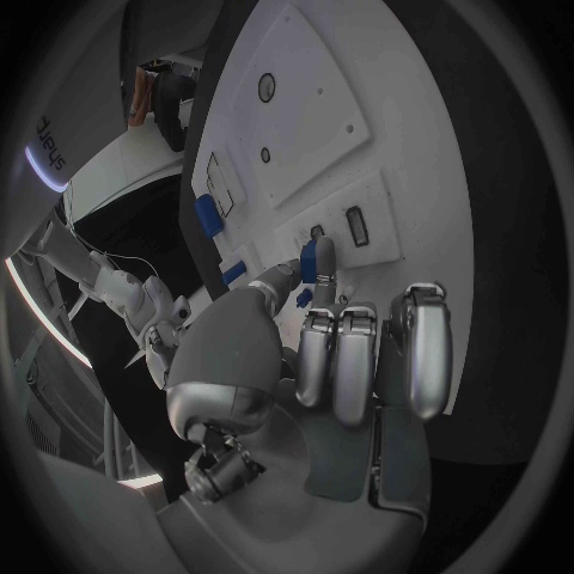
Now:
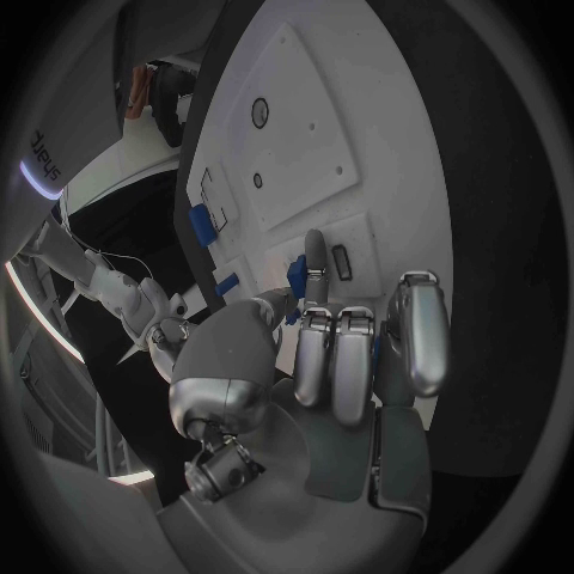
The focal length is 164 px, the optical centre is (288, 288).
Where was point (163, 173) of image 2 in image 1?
[167, 178]
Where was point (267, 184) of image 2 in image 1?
[275, 158]
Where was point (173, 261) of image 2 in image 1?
[180, 264]
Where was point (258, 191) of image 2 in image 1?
[266, 166]
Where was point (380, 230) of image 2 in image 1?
[395, 187]
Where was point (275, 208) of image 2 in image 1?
[284, 180]
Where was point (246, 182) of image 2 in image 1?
[254, 159]
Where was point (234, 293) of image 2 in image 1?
[241, 281]
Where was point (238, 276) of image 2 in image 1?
[245, 264]
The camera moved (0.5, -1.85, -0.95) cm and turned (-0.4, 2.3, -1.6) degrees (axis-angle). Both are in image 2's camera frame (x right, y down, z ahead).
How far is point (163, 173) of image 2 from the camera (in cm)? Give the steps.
In image 1: (167, 178)
Lens distortion: too large to triangulate
Estimated depth ≈ 121.1 cm
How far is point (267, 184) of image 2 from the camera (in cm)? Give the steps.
In image 1: (275, 158)
Lens distortion: too large to triangulate
Estimated depth ≈ 13.2 cm
